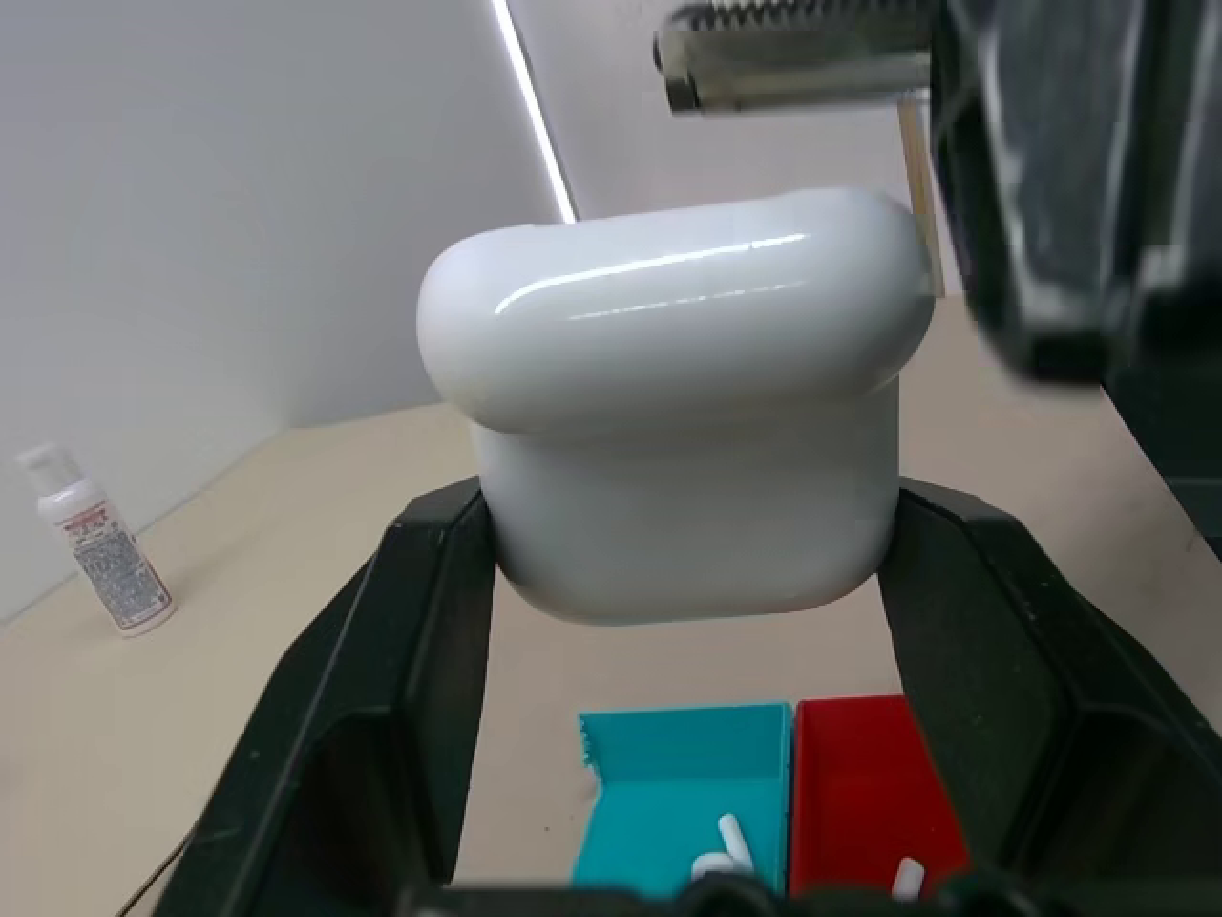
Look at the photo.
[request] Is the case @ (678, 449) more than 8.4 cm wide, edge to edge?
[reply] no
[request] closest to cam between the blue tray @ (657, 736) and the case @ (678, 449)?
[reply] case
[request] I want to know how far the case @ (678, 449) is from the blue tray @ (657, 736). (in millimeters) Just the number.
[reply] 184
